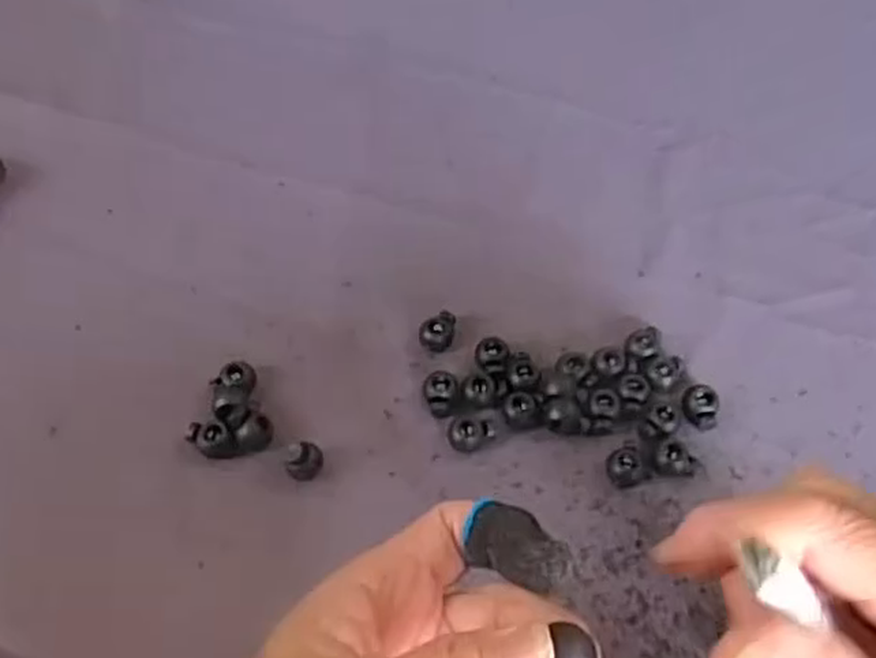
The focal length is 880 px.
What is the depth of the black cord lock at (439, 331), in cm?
40.4
